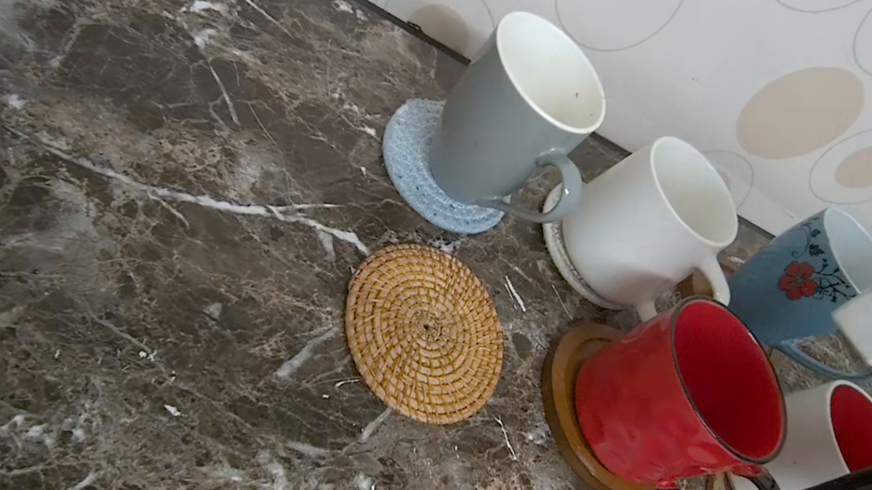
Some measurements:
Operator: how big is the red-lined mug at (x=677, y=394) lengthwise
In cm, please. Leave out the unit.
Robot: 11.6
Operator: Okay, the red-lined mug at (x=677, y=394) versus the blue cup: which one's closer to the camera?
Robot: red-lined mug
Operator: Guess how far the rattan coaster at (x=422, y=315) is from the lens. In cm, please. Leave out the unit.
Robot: 33.8
